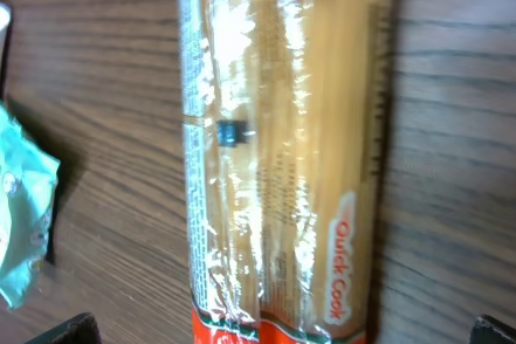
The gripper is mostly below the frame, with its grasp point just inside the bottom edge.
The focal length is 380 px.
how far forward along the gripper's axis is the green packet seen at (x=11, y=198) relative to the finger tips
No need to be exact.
0.13 m
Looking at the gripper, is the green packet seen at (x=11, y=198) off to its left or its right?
left
